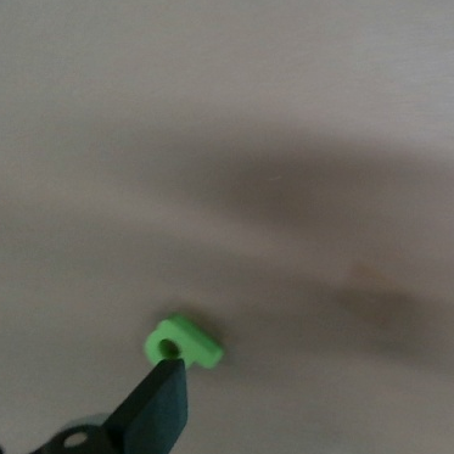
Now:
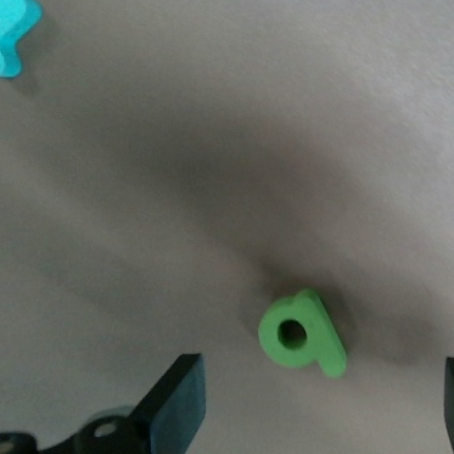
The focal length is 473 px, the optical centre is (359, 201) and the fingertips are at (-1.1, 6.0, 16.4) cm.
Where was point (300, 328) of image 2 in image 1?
[179, 343]
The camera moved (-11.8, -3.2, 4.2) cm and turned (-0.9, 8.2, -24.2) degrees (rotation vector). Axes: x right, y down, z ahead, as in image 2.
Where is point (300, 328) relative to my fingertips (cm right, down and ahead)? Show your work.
Match in image 1: (179, 343)
Lens distortion: small
With the camera's turn undone = (179, 343) rotated by (0.9, -8.2, 24.2) degrees = (54, 239)
Disparity in x = 54 − 300 = -246 px
Pixels from centre = 54 − 359 = -305 px
Depth = (focal length × move right − pixels from centre × move ahead) ÷ disparity = (473 × (-11.8) − (-305) × 4.2) ÷ (-246) = (-5581.4 − (-1281)) ÷ (-246) = -4300.4 ÷ (-246) = 17.5 cm
Right of the camera = (x − centre x) × depth ÷ focal length = (300 − 359) × 17.5 ÷ 473 = -2.2 cm
Down from the camera = (y − centre y) × depth ÷ focal length = (328 − 201) × 17.5 ÷ 473 = 4.7 cm
Offset = (right, down, depth) − fingertips = (-2.2, 4.7, 17.5) − (-1.1, 6.0, 16.4) = (-1.1, -1.3, 1.1) cm
If I closed now, would that point be between the fingertips? maybe
